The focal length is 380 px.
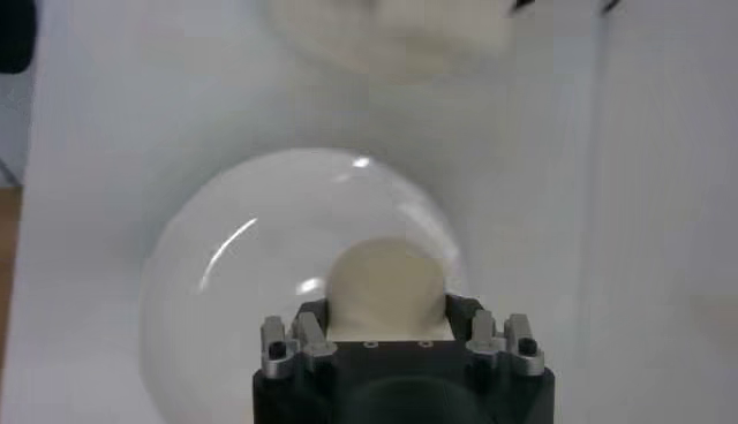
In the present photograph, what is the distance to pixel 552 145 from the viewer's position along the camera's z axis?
1.513ft

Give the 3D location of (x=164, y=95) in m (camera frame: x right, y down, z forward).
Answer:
(-0.186, -0.111, 0.338)

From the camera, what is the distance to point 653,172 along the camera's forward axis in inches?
16.34

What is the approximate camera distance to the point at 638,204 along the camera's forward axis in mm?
429

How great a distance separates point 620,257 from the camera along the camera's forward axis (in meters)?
0.44

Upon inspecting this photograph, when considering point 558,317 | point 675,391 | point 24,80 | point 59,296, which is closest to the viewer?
point 59,296

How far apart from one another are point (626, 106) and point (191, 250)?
505mm

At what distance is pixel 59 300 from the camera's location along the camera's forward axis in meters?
0.32

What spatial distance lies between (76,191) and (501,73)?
0.44 meters

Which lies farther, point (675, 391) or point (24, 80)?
point (24, 80)

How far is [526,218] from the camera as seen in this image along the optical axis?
45.1cm

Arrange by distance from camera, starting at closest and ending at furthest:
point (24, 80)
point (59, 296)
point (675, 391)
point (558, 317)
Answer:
1. point (59, 296)
2. point (675, 391)
3. point (558, 317)
4. point (24, 80)

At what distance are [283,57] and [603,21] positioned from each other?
0.41m

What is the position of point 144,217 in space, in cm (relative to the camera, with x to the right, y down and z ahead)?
(-20.1, -0.2, 33.4)

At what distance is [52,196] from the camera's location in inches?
12.37

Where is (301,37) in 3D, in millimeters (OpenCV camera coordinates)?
(-67, -173, 360)

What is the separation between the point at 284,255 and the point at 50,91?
23.7 cm

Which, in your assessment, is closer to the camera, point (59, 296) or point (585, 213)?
point (59, 296)

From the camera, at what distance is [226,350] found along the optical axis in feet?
1.15

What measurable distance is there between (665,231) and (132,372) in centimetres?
54.1

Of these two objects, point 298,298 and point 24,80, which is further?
point 24,80

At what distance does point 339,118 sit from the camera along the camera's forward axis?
384 millimetres

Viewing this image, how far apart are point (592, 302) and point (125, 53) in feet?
1.87
